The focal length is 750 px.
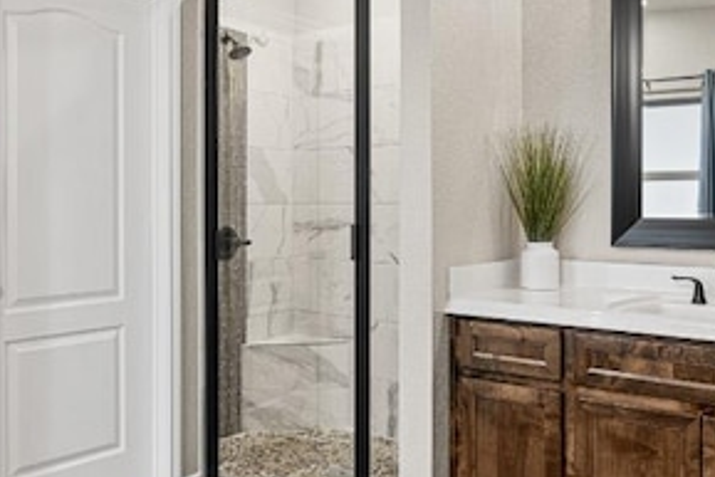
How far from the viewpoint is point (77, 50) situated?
2.77 metres

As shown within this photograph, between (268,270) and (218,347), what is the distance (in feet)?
1.29

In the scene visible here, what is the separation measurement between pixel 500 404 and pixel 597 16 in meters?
1.44

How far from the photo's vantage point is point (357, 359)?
2.75 meters

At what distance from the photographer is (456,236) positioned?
2.49m

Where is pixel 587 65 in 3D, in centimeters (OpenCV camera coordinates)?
(84, -64, 273)

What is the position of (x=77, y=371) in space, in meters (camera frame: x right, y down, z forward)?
(-1.05, 0.50, 2.85)

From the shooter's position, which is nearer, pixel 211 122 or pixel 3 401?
pixel 3 401

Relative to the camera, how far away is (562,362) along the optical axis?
2194 millimetres

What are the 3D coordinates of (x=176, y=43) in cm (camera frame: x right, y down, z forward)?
(-73, -80, 301)

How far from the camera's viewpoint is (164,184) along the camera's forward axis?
3014 mm

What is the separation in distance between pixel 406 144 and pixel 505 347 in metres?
0.70

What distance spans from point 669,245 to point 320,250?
4.20 ft

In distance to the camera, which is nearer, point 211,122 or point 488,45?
point 488,45

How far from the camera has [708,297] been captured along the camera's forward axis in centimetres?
250

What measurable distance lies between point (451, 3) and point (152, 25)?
129cm

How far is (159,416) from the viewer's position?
3062 mm

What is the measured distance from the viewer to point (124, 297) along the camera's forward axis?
2974 mm

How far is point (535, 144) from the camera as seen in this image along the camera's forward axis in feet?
9.25

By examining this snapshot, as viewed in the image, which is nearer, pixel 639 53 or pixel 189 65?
pixel 639 53

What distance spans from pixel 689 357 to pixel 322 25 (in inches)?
69.4
